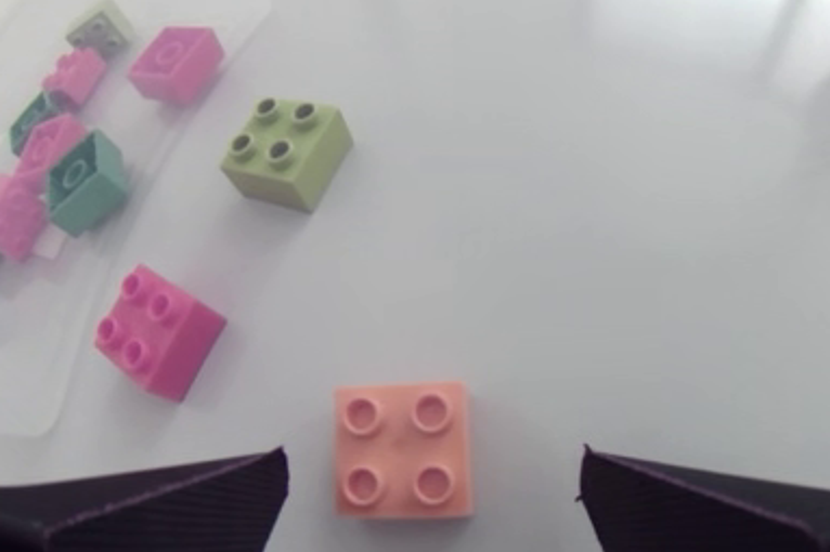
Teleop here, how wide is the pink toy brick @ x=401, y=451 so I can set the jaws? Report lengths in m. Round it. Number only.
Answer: 0.03
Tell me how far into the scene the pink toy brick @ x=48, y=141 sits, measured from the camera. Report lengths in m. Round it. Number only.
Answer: 0.16
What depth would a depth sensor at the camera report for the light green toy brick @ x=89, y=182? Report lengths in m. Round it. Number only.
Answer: 0.15
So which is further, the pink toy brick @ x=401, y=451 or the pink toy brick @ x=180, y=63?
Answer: pink toy brick @ x=180, y=63
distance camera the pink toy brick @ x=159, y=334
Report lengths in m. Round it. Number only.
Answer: 0.13
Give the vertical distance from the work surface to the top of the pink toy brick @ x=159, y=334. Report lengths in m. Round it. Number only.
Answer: 0.02
